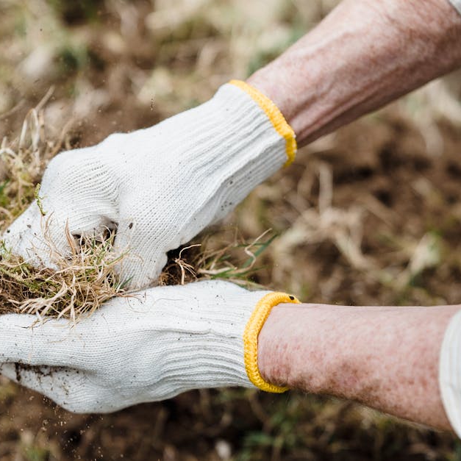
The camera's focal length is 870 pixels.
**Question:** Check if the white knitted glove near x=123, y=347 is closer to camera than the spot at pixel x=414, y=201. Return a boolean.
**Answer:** true

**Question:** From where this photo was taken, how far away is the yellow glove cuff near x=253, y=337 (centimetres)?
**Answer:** 62.5 centimeters or so.

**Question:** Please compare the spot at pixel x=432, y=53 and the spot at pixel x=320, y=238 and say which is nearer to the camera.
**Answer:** The spot at pixel x=432, y=53 is nearer.

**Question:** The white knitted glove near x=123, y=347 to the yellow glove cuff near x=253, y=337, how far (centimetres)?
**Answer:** Roughly 9.9 centimeters in a straight line.

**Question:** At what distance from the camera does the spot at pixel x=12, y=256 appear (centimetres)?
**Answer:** Estimated at 68.9 centimeters.

